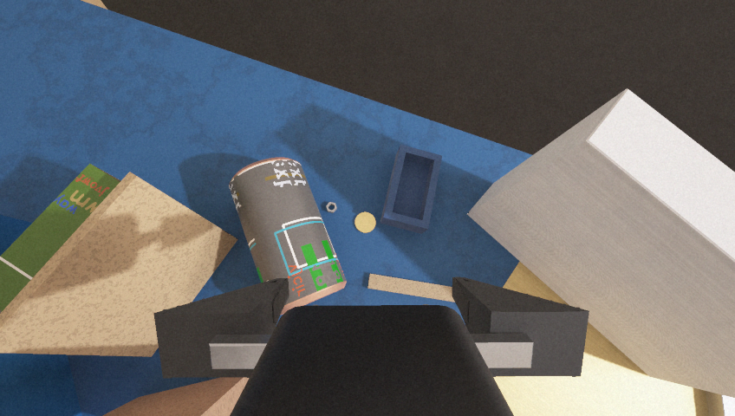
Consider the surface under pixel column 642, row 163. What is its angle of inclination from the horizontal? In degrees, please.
0 deg

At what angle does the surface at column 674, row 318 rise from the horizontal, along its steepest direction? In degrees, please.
90 deg

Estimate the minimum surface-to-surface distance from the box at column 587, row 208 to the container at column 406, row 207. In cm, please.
4 centimeters

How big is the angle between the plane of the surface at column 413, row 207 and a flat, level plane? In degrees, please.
0 deg

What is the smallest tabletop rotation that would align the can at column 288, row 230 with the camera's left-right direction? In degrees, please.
67 deg

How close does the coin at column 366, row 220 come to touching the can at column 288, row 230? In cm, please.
4 centimeters

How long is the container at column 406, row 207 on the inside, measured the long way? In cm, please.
6 centimeters

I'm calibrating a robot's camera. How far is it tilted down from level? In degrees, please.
74 deg

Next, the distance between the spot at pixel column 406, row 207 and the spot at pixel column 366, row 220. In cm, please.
4 centimeters

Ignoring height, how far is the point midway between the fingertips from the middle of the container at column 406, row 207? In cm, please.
12 centimeters

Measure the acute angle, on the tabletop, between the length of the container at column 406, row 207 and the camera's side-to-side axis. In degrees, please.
76 deg

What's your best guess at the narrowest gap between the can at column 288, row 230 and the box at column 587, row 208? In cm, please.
14 centimeters

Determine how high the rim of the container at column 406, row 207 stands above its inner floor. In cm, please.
2 centimeters

